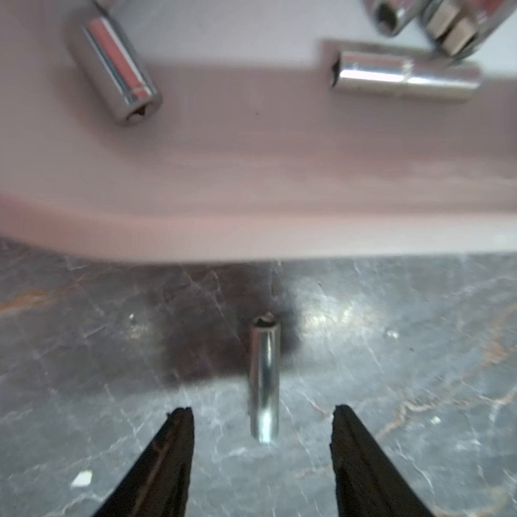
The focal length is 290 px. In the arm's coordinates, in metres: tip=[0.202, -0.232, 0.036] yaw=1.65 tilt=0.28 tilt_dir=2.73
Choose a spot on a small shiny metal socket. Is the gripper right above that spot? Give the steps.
Small shiny metal socket: pixel (266, 329)
Where the gripper would land: (254, 378)
Gap right in the image ~ 0.005 m
Gap up in the image ~ 0.021 m
Image right, in the arm's axes = (cos(yaw), sin(yaw)) = (cos(1.65), sin(1.65)) = (-0.079, 0.997)
Image up, in the arm's axes = (-sin(yaw), cos(yaw)) = (-0.997, -0.079)
Move = gap right * image right + gap up * image up = 0.005 * (-0.079, 0.997) + 0.021 * (-0.997, -0.079) = (-0.021, 0.003) m
New position = tip + move = (0.202, -0.232) + (-0.021, 0.003) = (0.181, -0.229) m
Length of the move = sqrt((-0.021)**2 + 0.003**2) = 0.021 m
Lined up (within 0.02 m)? 0.021 >= 0.02, so no
